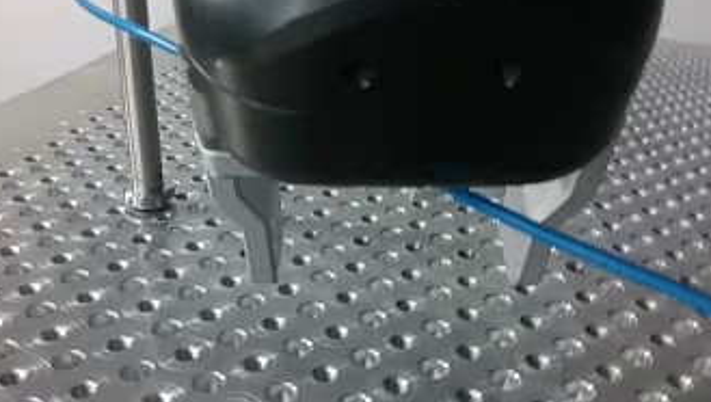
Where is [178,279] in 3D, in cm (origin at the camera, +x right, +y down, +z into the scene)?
(-6.0, 2.7, 21.9)

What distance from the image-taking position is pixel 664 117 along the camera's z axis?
0.429 metres

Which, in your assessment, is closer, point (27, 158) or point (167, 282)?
point (167, 282)

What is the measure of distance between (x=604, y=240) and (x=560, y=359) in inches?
3.48

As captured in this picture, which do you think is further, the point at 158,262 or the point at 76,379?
the point at 158,262

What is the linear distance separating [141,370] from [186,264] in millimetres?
57

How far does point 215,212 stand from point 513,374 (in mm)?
138

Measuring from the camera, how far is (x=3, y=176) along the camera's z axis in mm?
290

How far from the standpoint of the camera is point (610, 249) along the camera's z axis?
259 mm

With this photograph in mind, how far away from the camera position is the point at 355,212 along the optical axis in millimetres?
276

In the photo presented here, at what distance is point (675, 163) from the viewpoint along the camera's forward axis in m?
0.354

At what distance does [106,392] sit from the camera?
16.9 cm

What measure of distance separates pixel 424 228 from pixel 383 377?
0.095 metres

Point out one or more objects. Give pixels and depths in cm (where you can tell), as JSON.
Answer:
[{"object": "blue cable", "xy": [627, 273]}, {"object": "upright post", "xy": [135, 85], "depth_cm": 24.6}]

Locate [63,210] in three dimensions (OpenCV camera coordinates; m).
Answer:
(-0.116, 0.004, 0.260)

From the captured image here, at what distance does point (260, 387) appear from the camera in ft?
0.570

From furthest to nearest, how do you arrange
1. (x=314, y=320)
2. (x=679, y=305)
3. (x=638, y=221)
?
(x=638, y=221), (x=679, y=305), (x=314, y=320)

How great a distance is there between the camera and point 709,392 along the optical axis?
185 mm
